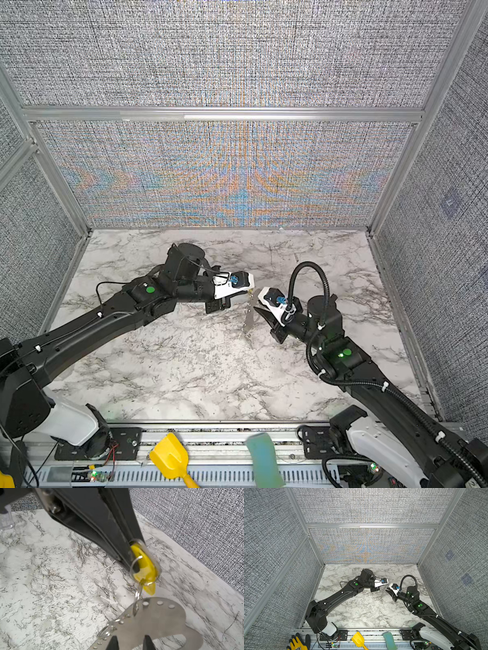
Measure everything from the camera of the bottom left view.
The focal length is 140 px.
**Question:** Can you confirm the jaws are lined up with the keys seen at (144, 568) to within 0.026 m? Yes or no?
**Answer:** No.

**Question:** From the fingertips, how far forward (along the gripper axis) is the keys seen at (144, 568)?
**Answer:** Roughly 1.3 cm.

